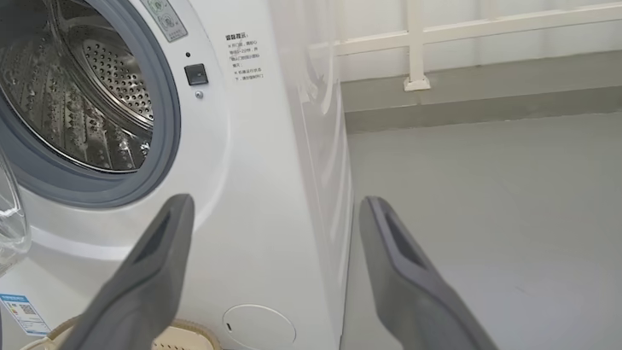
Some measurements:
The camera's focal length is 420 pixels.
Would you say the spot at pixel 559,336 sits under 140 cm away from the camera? yes
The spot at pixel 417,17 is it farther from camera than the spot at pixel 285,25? yes
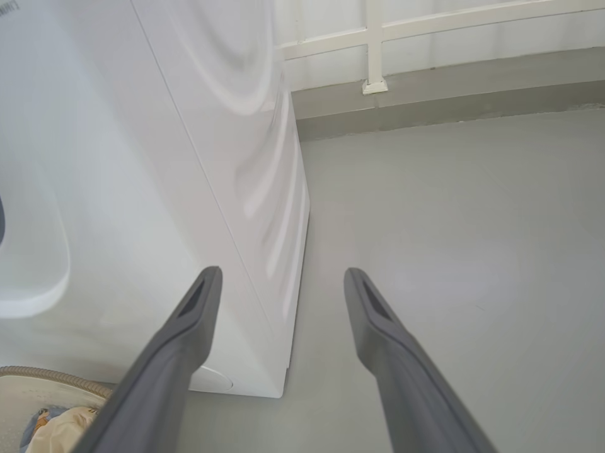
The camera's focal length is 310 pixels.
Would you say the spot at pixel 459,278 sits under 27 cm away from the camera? no
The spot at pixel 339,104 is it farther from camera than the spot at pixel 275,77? yes
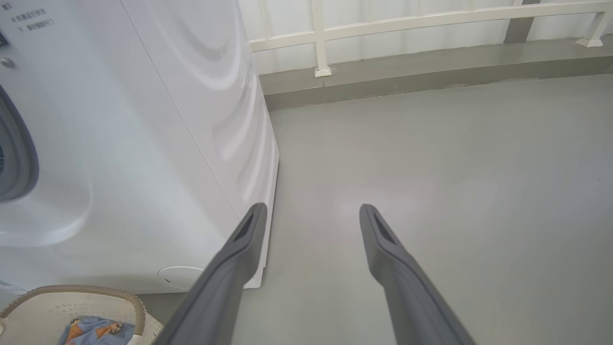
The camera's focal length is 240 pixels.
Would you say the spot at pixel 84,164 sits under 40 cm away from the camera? yes
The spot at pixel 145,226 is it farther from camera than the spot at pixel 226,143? no
